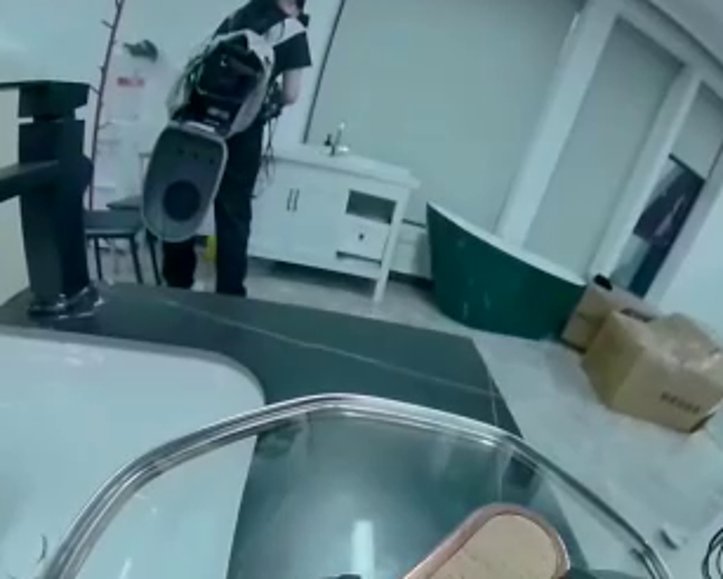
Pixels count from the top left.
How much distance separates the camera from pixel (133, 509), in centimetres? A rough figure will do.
14
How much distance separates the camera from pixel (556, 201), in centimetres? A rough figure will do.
286
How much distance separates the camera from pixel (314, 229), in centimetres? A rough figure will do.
241
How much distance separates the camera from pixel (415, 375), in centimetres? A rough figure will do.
29
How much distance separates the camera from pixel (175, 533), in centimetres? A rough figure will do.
14
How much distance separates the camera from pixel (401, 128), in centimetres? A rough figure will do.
273
